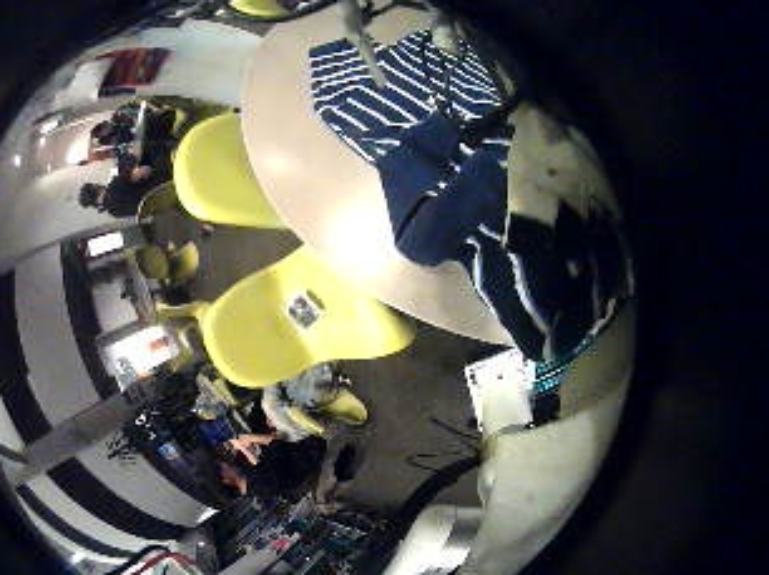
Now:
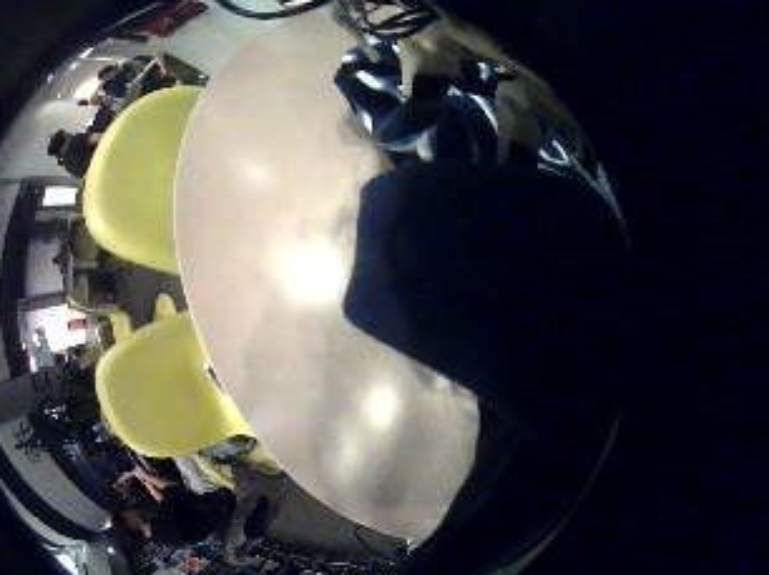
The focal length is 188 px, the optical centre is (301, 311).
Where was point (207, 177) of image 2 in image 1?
[270, 160]
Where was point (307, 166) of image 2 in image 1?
[308, 142]
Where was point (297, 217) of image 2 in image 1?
[311, 158]
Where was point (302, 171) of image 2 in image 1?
[307, 144]
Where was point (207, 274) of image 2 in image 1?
[284, 195]
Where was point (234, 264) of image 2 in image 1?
[294, 184]
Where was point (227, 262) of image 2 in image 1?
[291, 185]
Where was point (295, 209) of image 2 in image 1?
[309, 157]
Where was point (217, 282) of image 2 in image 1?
[289, 195]
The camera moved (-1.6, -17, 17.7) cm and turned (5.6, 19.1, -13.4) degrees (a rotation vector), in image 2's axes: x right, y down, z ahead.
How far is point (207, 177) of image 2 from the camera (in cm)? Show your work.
Match in image 1: (270, 160)
Lens distortion: too large to triangulate
Depth by eye ≈ 12.3 cm
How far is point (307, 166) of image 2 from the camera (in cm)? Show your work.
Match in image 1: (308, 142)
Lens distortion: too large to triangulate
Depth by eye ≈ 9.3 cm
